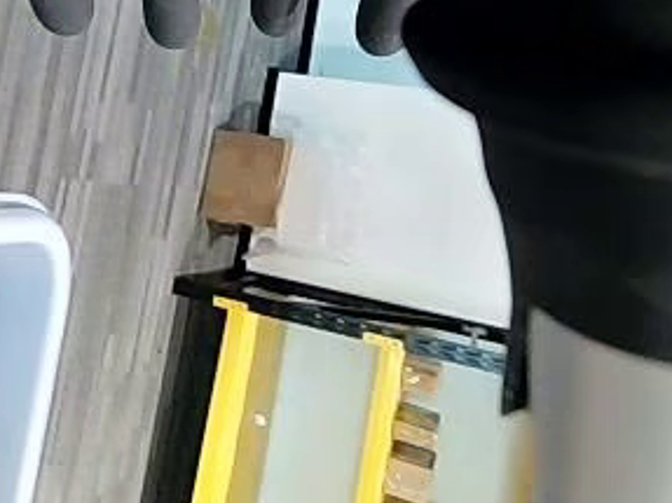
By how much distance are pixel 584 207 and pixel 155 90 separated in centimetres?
133.2

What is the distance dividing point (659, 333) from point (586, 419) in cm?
1.2

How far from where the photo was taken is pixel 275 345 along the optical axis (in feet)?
5.630

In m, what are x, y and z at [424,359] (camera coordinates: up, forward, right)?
(-0.215, 1.564, 0.172)

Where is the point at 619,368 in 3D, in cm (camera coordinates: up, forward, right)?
(-0.9, 6.7, 2.3)

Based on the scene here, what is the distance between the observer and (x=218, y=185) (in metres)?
1.637

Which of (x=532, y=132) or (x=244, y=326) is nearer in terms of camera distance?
(x=532, y=132)

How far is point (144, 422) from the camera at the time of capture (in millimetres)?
1453

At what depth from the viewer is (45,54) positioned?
95.9 cm

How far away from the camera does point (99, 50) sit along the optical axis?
1.099 metres

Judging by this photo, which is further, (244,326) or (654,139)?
(244,326)

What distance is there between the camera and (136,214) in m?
1.300

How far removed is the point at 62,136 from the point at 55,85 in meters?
0.078

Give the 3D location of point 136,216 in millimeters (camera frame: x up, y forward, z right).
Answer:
(63, 1301, -363)

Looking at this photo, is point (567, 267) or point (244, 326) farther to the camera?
point (244, 326)

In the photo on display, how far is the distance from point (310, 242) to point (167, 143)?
542 millimetres

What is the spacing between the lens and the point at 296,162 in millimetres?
1852

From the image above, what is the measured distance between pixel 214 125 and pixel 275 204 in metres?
0.228

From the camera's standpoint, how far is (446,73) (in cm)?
6.6

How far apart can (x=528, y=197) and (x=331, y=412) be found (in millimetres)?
1741

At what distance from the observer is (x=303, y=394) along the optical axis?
69.83 inches
